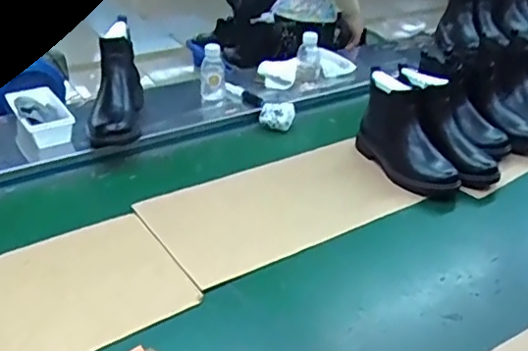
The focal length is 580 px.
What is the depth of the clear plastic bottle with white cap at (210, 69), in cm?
124.3
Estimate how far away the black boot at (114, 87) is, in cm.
111.3
